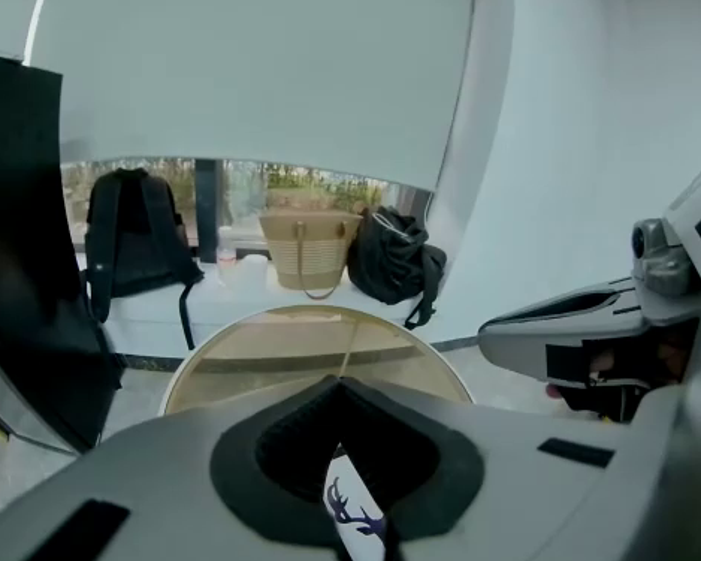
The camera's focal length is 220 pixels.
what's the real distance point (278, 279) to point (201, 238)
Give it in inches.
My estimate is 13.0 inches.

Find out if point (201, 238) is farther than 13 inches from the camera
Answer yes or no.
Yes

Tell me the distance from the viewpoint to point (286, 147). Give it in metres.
It's about 0.621 metres away.

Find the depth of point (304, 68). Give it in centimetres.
It's about 51.0 centimetres away.

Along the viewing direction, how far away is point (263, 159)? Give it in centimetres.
Point (263, 159) sits about 61.6 centimetres away.

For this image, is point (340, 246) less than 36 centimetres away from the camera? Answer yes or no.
No

